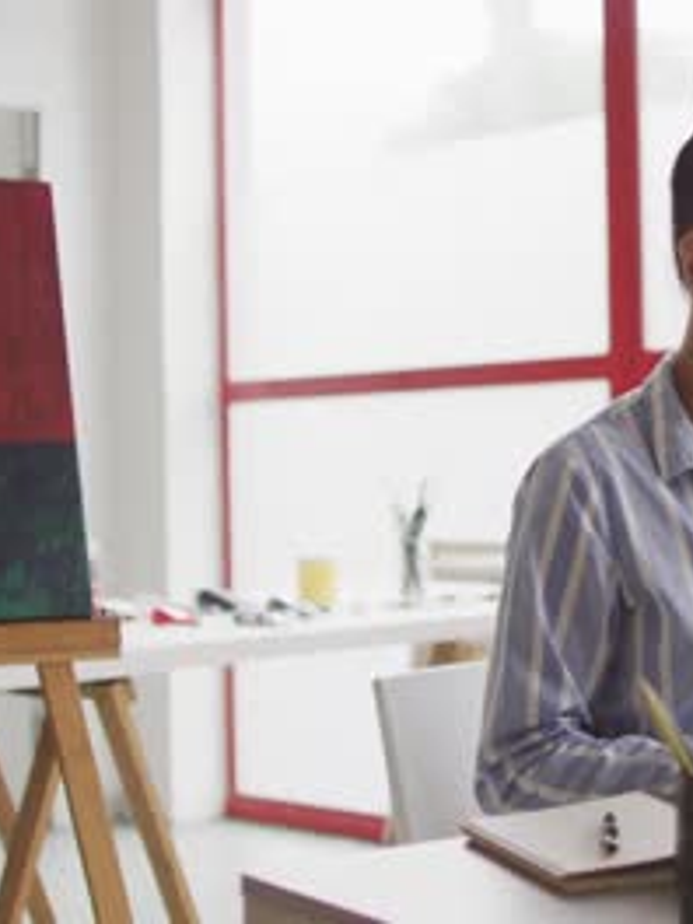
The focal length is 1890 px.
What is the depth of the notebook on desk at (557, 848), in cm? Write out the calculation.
Endpoints: (468, 843), (676, 809)
Actual span ≈ 15.2 cm
Apparent span = √((676 − 468)² + (843 − 809)²) = 211 px
Distance = focal length × actual span / apparent span = 1890 × 15.2 / 211 = 136.2 cm
